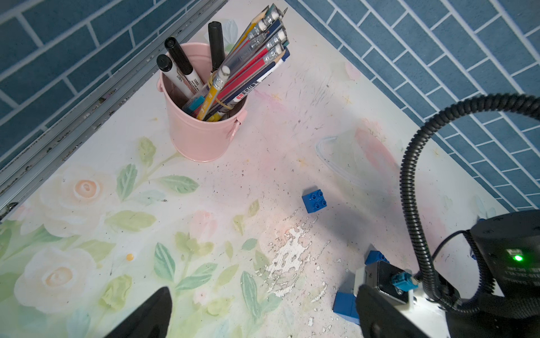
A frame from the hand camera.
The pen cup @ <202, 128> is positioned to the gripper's left.
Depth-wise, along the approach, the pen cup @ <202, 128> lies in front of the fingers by 0.147 meters.
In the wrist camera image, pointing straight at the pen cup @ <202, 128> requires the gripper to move up.
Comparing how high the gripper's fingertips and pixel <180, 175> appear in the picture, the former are lower.
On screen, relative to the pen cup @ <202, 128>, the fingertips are lower.
